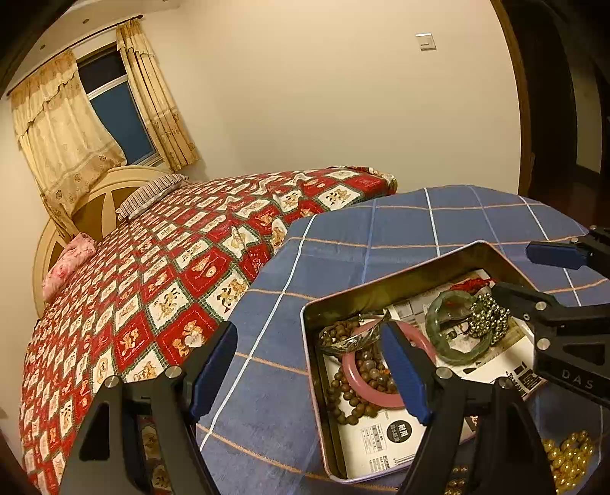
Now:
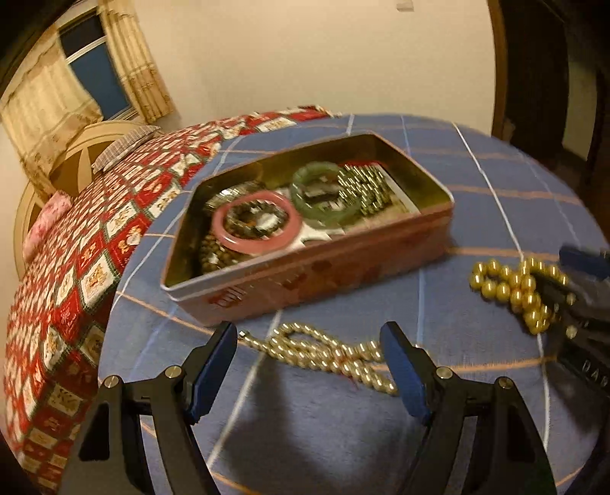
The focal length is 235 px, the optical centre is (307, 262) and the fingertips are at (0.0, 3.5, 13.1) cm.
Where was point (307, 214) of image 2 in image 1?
[442, 352]
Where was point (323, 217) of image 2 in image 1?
[461, 357]
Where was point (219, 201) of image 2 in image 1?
[350, 344]
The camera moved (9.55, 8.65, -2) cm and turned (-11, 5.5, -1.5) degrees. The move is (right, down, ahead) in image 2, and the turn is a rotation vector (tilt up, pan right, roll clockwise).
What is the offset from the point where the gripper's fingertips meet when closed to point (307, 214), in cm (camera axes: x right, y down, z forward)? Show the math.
Match in image 1: (442, 352)
Lens distortion: too large to triangulate
Estimated depth ≈ 19.5 cm
Right of the camera = (x - centre x) · depth / focal length = (307 - 307) · 19.5 / 235 = 0.0 cm
Down from the camera = (y - centre y) · depth / focal length = (214 - 262) · 19.5 / 235 = -4.0 cm
From the fingertips = (right, down, depth) - fingertips = (0.0, -4.0, 19.5) - (0.0, 3.5, 13.1) = (0.0, -7.5, 6.4) cm
Between the fingers? no
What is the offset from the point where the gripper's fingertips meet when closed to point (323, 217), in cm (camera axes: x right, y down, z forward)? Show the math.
Match in image 1: (461, 357)
Lens distortion: too large to triangulate
Estimated depth ≈ 19.2 cm
Right of the camera = (x - centre x) · depth / focal length = (323 - 307) · 19.2 / 235 = 1.3 cm
Down from the camera = (y - centre y) · depth / focal length = (217 - 262) · 19.2 / 235 = -3.7 cm
From the fingertips = (right, down, depth) - fingertips = (1.3, -3.7, 19.2) - (0.0, 3.5, 13.1) = (1.3, -7.2, 6.1) cm
Between the fingers? no
